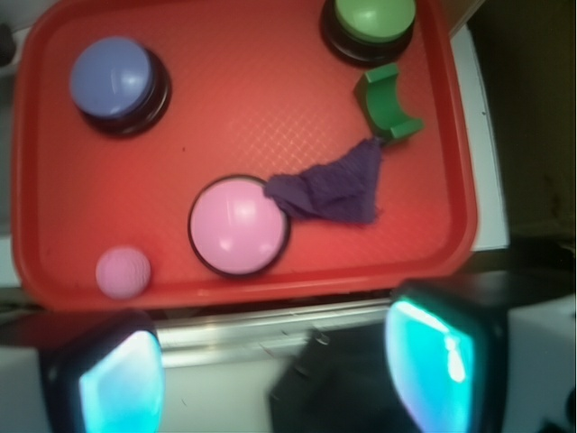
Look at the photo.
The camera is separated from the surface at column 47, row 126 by 29 cm.
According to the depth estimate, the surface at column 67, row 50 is 29 cm from the camera.
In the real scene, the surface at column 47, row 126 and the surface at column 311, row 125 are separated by 27 cm, point to point.
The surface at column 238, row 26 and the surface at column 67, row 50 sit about 18 cm from each other.
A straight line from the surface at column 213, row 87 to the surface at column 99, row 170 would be 14 cm long.
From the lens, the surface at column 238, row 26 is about 29 cm away.
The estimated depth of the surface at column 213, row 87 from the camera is 29 cm.
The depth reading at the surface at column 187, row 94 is 29 cm.
